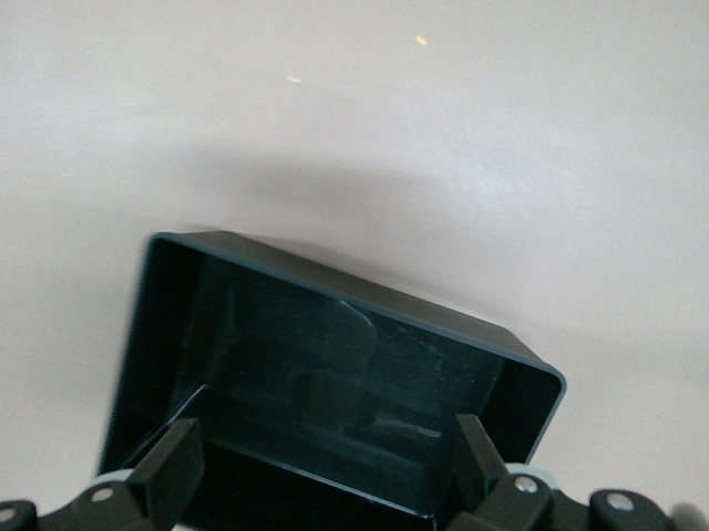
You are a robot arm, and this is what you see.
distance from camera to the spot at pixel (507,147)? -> The camera is 35.9 cm from the spot at pixel (507,147).
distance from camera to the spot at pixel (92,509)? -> The camera is 9.7 cm from the spot at pixel (92,509).
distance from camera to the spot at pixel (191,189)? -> The camera is 39.5 cm from the spot at pixel (191,189).
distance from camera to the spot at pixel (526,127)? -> The camera is 35.4 cm from the spot at pixel (526,127).
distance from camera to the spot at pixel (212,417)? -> The camera is 41.2 cm from the spot at pixel (212,417).
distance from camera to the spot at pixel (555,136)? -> The camera is 35.3 cm from the spot at pixel (555,136).
